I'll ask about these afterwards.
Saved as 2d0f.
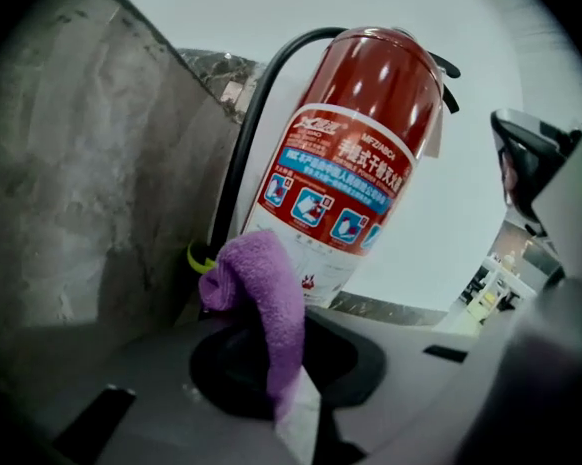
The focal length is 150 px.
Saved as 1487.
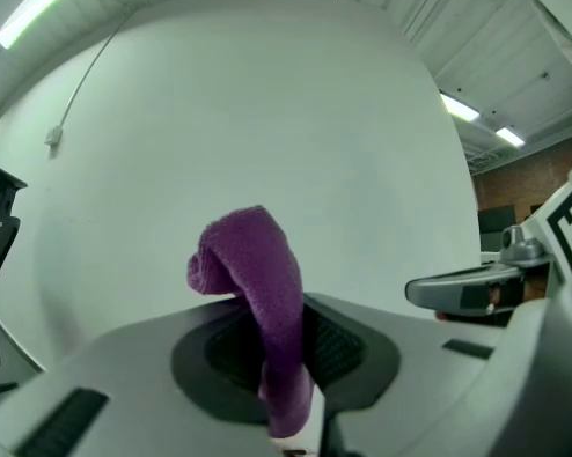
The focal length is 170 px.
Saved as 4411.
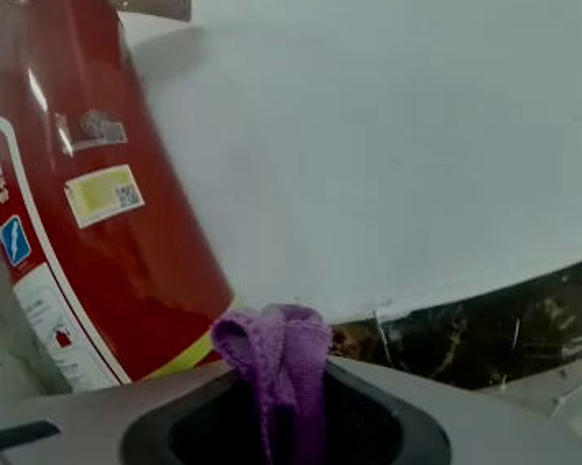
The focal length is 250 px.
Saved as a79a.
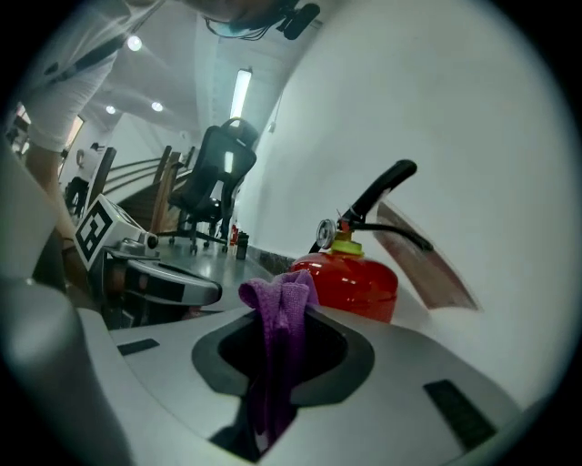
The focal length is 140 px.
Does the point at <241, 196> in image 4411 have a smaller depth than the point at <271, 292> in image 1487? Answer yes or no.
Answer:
no
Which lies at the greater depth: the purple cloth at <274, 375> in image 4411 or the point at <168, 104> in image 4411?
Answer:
the point at <168, 104> in image 4411
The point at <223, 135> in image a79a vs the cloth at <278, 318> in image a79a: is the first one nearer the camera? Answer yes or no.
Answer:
no
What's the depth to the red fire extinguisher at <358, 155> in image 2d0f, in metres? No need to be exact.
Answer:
0.08 m
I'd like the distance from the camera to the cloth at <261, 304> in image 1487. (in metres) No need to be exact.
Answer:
0.09 m
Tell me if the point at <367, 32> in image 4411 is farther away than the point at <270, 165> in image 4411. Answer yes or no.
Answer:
no
